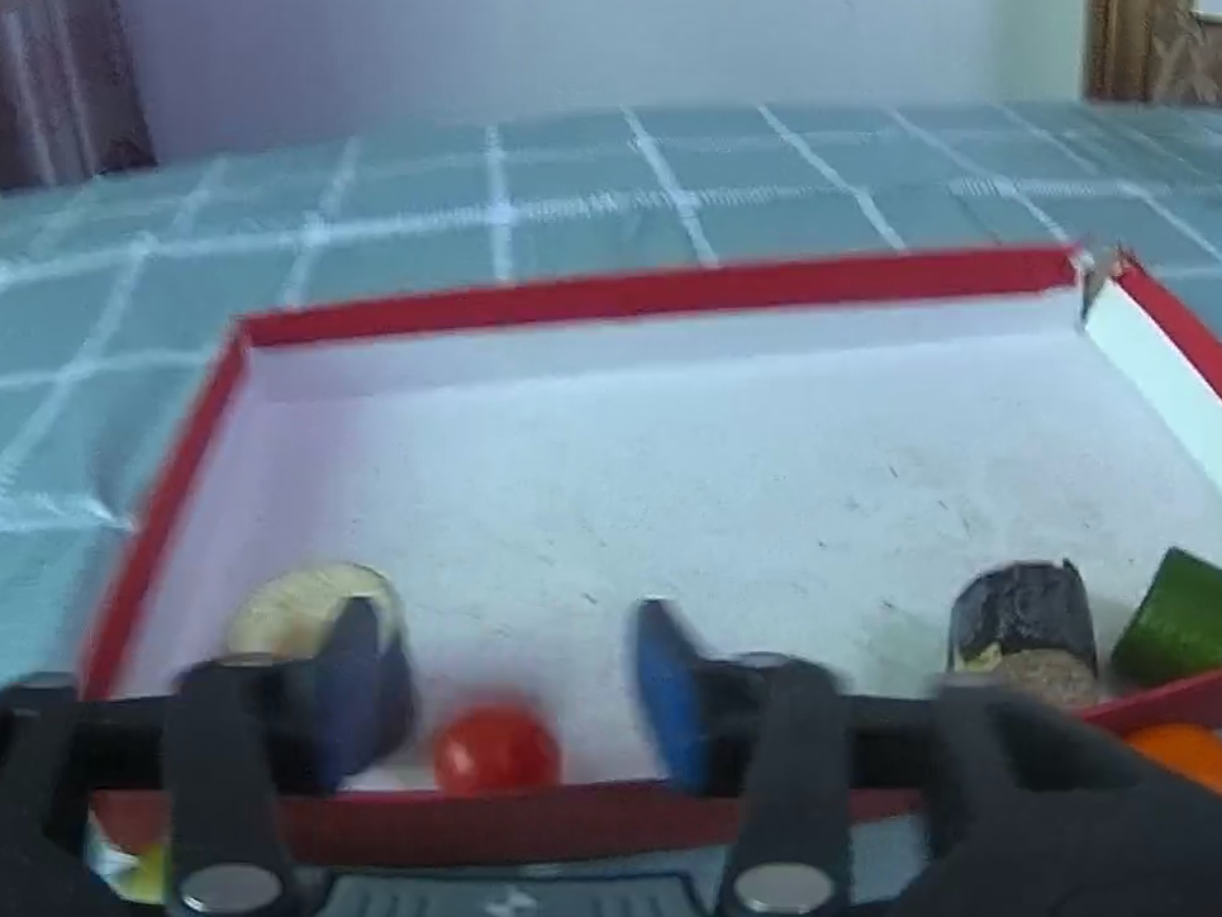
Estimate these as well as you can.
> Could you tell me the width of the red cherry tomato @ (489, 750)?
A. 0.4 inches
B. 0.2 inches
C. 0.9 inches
C
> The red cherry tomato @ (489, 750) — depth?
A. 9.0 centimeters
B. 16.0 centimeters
B
